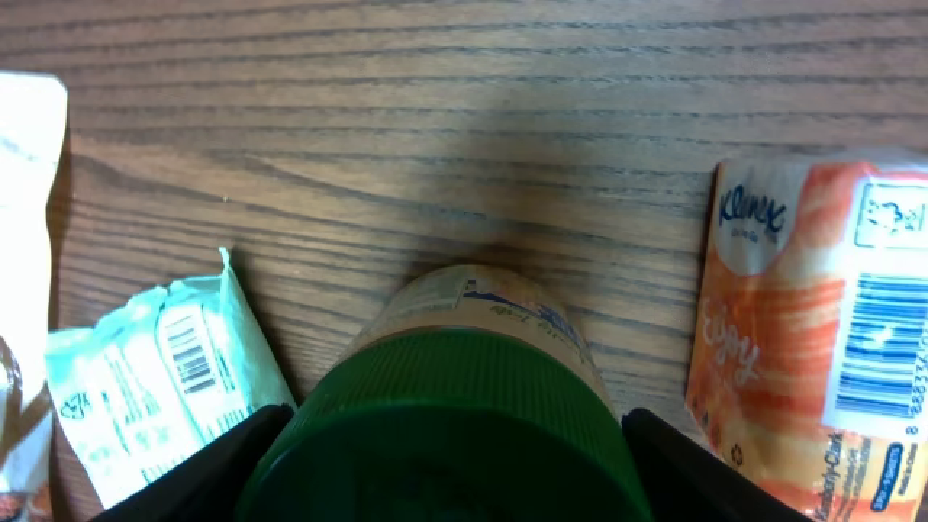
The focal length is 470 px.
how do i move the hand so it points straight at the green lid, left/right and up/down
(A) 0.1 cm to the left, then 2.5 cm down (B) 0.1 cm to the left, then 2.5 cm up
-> B
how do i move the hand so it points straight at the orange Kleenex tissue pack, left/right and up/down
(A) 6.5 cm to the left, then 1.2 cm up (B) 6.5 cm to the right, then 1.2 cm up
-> B
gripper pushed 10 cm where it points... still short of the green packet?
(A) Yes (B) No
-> B
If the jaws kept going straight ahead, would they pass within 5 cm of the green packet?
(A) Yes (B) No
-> B
